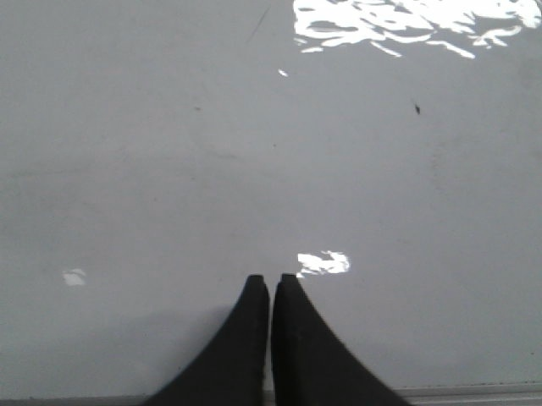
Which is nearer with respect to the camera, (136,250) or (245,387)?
(245,387)

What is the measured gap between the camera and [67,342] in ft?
0.491

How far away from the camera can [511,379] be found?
0.145 m

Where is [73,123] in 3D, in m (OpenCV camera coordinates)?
(-0.074, -0.024, 0.157)

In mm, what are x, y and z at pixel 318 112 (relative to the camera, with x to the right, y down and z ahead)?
(17, -27, 155)

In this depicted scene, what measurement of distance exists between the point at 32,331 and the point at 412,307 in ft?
0.442

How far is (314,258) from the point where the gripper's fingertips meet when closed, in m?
0.038

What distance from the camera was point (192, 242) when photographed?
0.498 feet

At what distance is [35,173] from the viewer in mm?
155

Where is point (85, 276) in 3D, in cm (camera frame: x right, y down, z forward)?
(-6.8, 3.3, 15.3)

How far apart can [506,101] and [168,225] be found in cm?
13.1

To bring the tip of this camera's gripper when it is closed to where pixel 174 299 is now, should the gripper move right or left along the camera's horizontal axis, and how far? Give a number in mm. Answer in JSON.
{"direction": "left", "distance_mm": 35}

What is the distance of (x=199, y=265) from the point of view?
0.496ft

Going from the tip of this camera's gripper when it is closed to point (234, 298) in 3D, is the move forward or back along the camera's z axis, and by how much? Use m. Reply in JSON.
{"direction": "forward", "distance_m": 0.033}

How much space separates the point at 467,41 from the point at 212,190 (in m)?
0.109

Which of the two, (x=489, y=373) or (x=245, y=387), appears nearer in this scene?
(x=245, y=387)

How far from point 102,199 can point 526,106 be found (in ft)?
0.517

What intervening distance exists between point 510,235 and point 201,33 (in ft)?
0.441

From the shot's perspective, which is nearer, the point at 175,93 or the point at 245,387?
the point at 245,387

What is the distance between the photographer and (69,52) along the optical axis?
0.523 feet

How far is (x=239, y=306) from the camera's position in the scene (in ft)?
0.304

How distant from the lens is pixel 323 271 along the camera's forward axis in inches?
5.89

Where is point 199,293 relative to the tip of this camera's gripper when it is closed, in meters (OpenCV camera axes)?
(-0.025, 0.006, 0.034)

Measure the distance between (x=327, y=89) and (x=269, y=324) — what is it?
0.090 m

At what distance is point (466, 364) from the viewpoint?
146 mm
